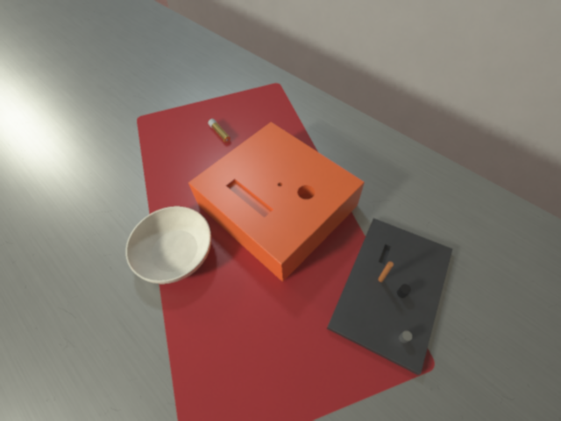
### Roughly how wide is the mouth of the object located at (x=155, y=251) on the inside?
8.3 cm

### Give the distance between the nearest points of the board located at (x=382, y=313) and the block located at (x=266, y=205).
2.5 cm

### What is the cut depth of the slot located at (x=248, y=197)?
0.5 cm

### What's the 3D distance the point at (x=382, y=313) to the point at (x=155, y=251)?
24.0 cm

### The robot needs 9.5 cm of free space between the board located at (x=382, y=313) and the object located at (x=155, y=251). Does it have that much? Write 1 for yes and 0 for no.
1

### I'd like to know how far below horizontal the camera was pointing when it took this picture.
57°

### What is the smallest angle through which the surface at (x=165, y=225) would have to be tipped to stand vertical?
58°

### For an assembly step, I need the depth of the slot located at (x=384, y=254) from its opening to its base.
0.6 cm

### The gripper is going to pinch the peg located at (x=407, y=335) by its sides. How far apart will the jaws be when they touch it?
0.8 cm

